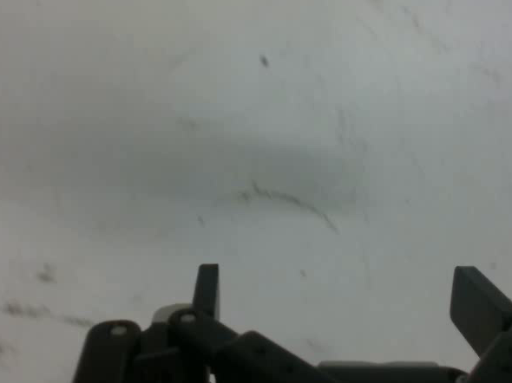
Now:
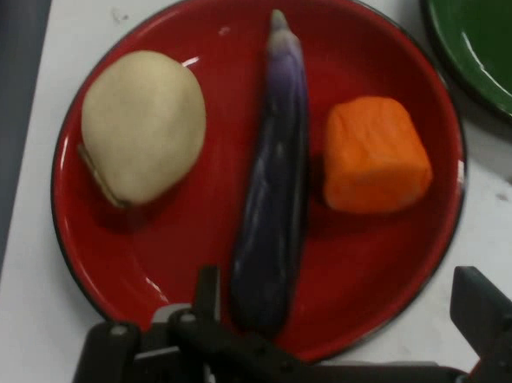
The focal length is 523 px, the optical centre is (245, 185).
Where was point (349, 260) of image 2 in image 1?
out of view
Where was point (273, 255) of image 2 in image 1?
out of view
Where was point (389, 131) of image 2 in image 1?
out of view
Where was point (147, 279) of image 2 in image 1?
out of view
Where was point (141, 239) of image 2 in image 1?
out of view
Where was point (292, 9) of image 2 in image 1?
out of view
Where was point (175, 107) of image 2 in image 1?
out of view
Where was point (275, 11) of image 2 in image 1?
out of view
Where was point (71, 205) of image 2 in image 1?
out of view
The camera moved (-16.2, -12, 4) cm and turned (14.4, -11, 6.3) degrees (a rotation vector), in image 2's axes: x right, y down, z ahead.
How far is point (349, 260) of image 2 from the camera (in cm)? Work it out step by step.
Match in image 1: out of view, so can't triangulate
Estimated depth: about 30.8 cm
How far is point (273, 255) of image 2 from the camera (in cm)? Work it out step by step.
Match in image 1: out of view, so can't triangulate
Estimated depth: about 28.0 cm
